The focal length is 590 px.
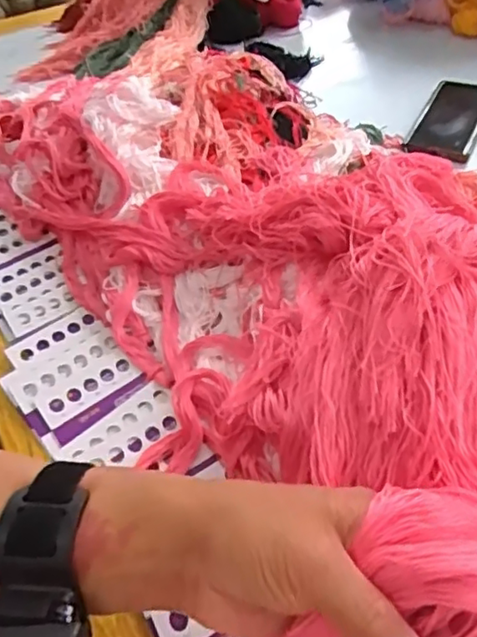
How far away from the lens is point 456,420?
0.317 m

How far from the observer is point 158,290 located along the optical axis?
0.501 metres

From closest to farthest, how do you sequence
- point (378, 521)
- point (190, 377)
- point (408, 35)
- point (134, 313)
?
1. point (378, 521)
2. point (190, 377)
3. point (134, 313)
4. point (408, 35)

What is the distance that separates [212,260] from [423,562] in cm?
30.4

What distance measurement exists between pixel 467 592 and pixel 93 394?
30.2cm

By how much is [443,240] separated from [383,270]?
0.044 m

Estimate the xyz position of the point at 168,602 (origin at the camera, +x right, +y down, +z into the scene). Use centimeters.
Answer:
(-3.0, 12.7, 28.5)

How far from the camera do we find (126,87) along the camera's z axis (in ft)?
2.025

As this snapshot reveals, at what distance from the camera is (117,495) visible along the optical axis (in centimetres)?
28.5

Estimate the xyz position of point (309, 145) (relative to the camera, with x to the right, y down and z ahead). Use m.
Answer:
(0.075, -0.182, 0.603)

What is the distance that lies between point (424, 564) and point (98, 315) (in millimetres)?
347

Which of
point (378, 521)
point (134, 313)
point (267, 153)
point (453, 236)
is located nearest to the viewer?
point (378, 521)

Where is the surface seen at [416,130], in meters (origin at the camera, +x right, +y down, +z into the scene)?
(0.205, -0.217, 0.647)

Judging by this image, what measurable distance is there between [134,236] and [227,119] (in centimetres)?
18.5

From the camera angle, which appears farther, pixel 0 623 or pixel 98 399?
pixel 98 399

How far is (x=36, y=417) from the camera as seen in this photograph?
45.7 cm

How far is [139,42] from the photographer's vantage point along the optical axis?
0.876m

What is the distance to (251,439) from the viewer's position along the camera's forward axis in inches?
15.60

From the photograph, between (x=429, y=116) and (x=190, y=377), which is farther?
(x=429, y=116)

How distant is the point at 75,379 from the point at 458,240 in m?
0.299

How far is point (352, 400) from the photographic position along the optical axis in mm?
348

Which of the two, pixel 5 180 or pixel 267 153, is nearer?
pixel 267 153

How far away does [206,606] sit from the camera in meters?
0.277
